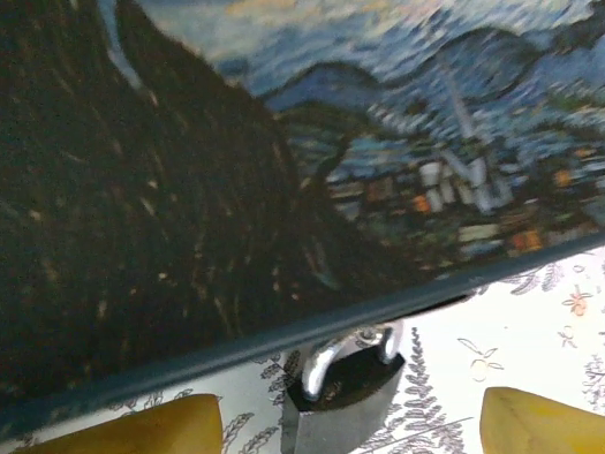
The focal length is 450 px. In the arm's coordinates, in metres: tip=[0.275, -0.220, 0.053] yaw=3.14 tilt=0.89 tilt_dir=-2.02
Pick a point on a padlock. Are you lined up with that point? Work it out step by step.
Padlock: pixel (337, 410)
Going straight down, the gripper lands at: (326, 412)
Offset right in the picture ≈ 0.003 m
Offset up in the picture ≈ 0.001 m
Picture right, in the arm's axes = (cos(yaw), sin(yaw)) = (cos(3.14), sin(3.14)) = (-1.000, 0.002)
Picture up, in the arm's axes = (-sin(yaw), cos(yaw)) = (-0.002, -1.000)
Move = offset right · picture right + offset up · picture up = 0.003 · (-1.000, 0.002) + 0.001 · (-0.002, -1.000) = (-0.003, -0.001) m
Target = tip + move = (0.275, -0.220) + (-0.003, -0.001) = (0.272, -0.221) m
Length of the move = √((-0.003)² + (-0.001)²) = 0.003 m
Lined up (within 0.02 m)? 0.003 < 0.02, so yes
